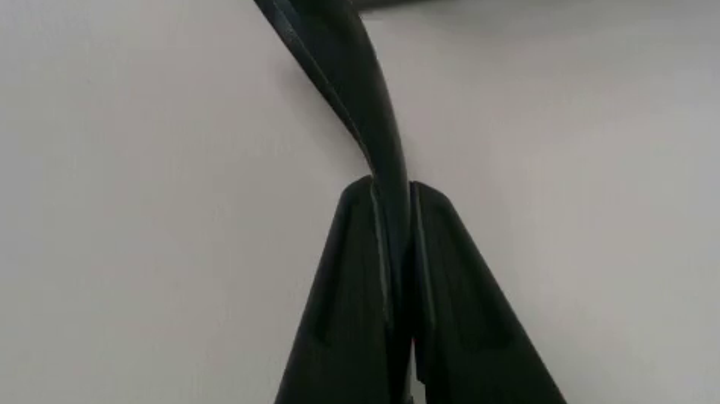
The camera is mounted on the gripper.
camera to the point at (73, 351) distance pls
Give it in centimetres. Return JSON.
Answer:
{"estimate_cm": 14.4}
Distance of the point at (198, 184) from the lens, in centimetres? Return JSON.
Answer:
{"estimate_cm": 17.0}
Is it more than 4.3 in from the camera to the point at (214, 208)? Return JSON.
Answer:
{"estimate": true}
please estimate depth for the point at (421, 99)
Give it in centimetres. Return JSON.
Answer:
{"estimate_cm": 20.4}
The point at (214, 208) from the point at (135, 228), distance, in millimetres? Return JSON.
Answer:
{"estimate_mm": 26}
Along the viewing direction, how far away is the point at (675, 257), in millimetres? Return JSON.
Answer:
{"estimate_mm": 197}
